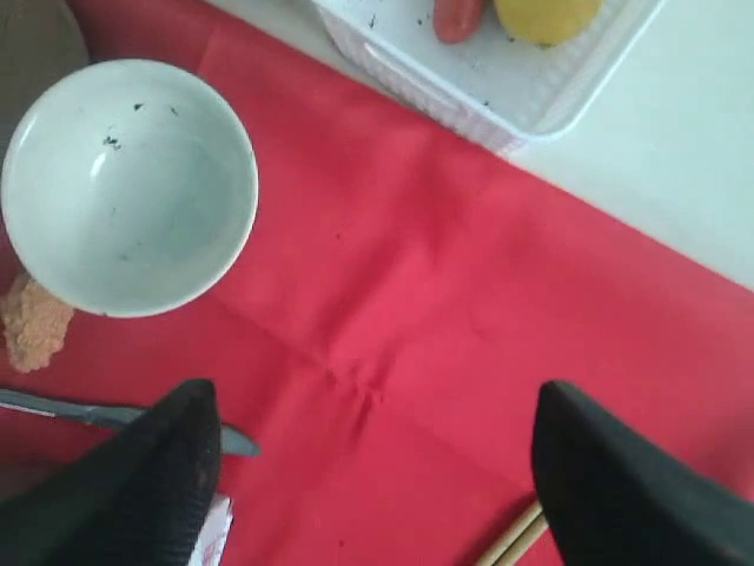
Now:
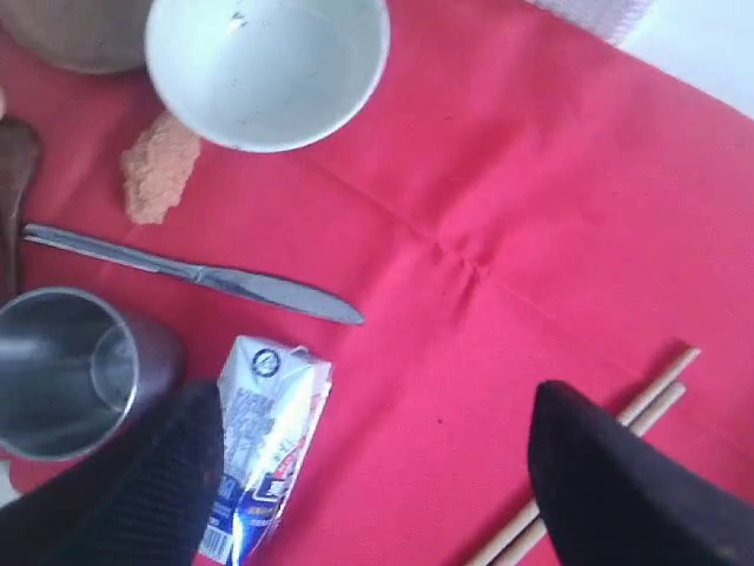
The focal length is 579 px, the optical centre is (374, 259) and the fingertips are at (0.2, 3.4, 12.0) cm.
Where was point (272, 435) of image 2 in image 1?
out of view
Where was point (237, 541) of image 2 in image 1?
out of view
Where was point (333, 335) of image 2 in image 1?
[231, 469]
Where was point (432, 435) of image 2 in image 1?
[336, 556]
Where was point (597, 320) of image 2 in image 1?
[490, 437]
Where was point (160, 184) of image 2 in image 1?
[40, 333]
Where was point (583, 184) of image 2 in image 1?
[475, 300]
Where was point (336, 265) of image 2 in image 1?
[229, 397]
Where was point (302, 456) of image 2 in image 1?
out of view
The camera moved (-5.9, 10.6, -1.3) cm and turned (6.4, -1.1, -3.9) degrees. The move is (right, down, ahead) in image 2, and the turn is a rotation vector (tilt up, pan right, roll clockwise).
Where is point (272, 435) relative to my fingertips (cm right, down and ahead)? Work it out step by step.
Same point in image 1: out of view, so can't triangulate
Depth by eye ≈ 27.8 cm
Right of the camera ≈ -4.9 cm
Down from the camera ≈ 8.3 cm
Offset = (right, down, depth) - fingertips = (-4.9, 8.3, 27.8) - (0.2, 3.4, 12.0) = (-5.1, 4.9, 15.8) cm
Between the fingers? no
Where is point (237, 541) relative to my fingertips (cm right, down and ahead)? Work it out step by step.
Same point in image 1: out of view, so can't triangulate
Depth by eye ≈ 27.4 cm
Right of the camera ≈ -6.4 cm
Down from the camera ≈ 13.2 cm
Offset = (right, down, depth) - fingertips = (-6.4, 13.2, 27.4) - (0.2, 3.4, 12.0) = (-6.6, 9.8, 15.4) cm
Between the fingers? no
